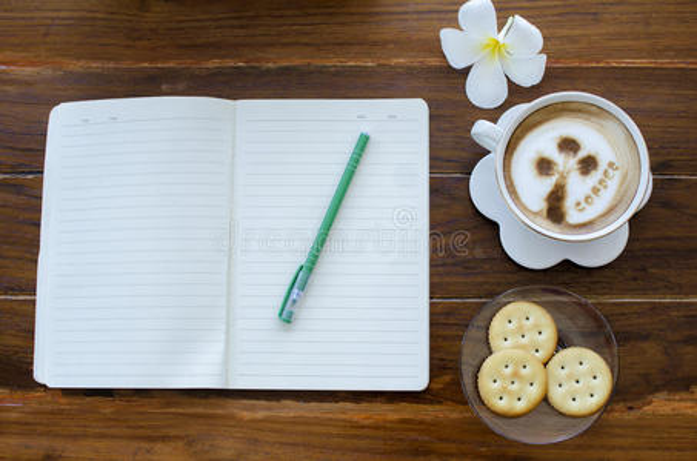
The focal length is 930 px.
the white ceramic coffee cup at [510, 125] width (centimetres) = 10.1
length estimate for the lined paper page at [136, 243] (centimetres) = 21.2
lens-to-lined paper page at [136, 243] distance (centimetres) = 68.4
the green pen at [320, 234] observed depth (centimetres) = 67.8
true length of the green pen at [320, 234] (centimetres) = 14.8
